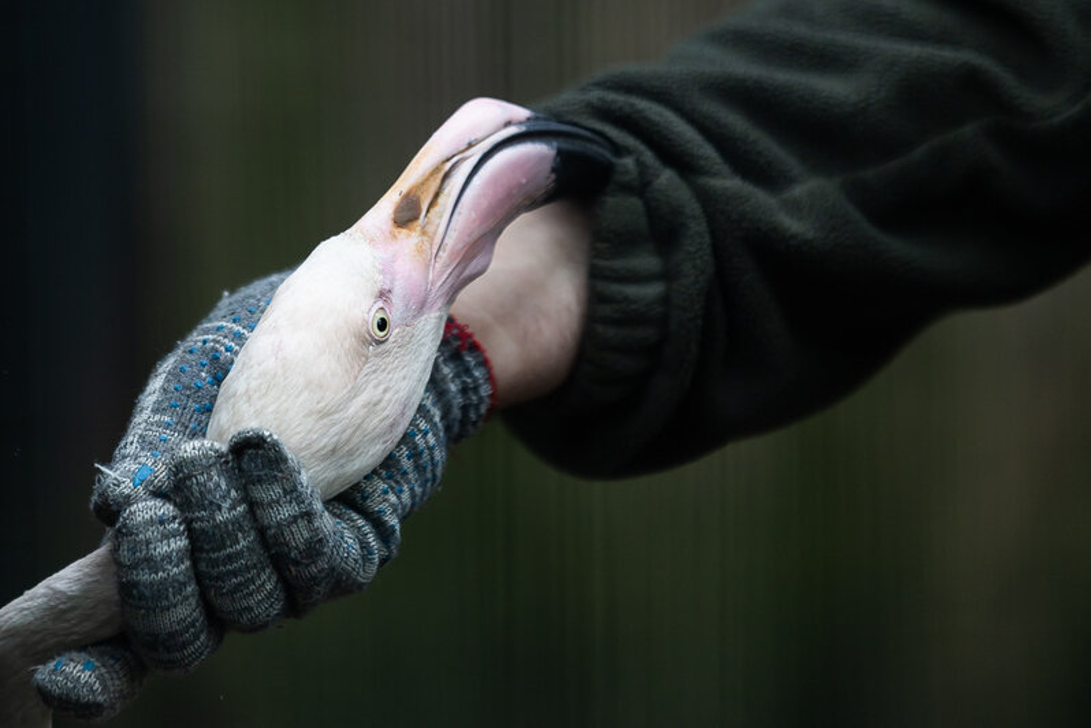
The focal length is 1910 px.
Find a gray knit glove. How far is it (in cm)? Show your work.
Position in the image: (244, 512)
Edges: (34, 680), (469, 335)
Span in pixels = √((469 − 34)² + (680 − 335)²) = 555 px
True span ≈ 19.5 cm
Distance from the camera = focal length × true span / span in pixels = 1910 × 19.5 / 555 = 67.1 cm
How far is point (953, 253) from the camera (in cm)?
88.5
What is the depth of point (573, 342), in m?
0.848
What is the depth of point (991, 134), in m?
0.876
